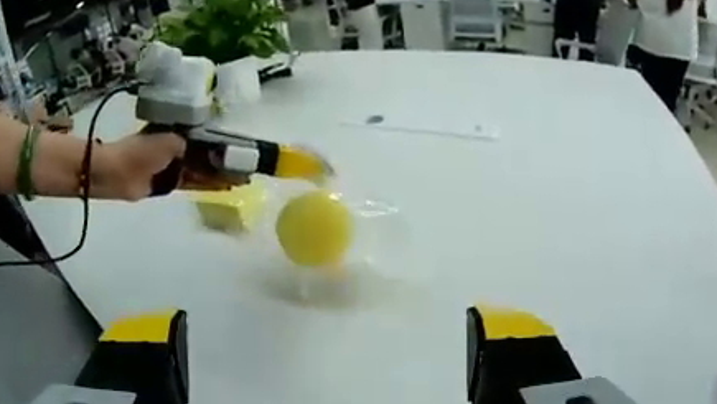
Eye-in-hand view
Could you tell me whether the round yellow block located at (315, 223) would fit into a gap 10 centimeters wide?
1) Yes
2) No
1) Yes
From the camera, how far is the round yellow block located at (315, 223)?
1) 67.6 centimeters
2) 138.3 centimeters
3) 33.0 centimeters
3) 33.0 centimeters
